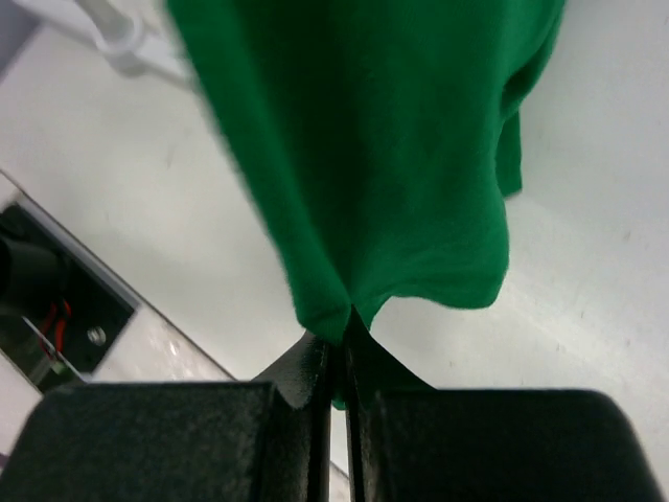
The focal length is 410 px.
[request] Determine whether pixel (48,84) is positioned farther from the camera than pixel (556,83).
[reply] yes
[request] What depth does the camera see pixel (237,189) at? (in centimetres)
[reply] 37.9 centimetres
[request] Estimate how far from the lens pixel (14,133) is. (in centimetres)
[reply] 45.5 centimetres
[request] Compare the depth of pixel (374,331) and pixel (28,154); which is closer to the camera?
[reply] pixel (374,331)
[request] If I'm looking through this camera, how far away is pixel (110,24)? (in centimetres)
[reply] 39.8 centimetres
